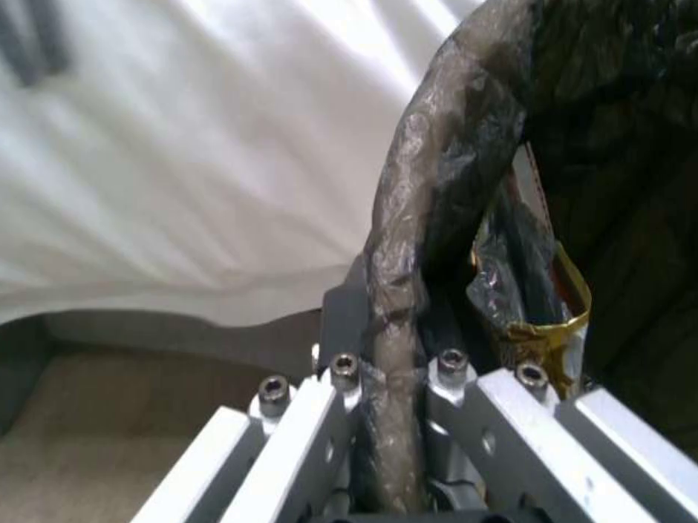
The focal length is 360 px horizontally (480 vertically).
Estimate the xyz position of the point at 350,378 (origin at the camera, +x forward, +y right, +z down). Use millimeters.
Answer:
(100, 0, 24)

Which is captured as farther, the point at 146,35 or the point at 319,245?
the point at 319,245

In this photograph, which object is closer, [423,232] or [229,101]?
[423,232]

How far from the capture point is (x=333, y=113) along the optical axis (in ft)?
0.795

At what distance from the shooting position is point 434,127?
0.116 meters

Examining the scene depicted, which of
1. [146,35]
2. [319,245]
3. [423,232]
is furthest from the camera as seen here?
[319,245]

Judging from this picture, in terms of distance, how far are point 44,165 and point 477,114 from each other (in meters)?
0.300

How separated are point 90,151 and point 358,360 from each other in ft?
0.841

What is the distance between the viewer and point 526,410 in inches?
3.07

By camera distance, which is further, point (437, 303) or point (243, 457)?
point (437, 303)

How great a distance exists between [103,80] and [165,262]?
11.6 centimetres

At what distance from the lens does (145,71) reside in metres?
0.232

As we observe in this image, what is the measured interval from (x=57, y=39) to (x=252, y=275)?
0.178 meters

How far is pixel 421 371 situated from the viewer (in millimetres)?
103

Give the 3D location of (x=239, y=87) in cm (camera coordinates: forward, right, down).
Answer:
(23.6, -7.2, -8.5)

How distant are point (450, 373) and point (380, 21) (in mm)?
181

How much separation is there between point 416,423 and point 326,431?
0.027 meters

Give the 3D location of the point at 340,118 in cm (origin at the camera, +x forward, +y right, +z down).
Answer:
(24.3, -0.6, -7.2)

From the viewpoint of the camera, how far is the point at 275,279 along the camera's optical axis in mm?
327

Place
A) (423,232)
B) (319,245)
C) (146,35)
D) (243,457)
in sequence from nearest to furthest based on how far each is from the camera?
(243,457)
(423,232)
(146,35)
(319,245)

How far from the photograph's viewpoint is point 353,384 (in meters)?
0.100

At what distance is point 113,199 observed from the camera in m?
0.276

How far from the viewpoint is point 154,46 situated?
0.737 feet
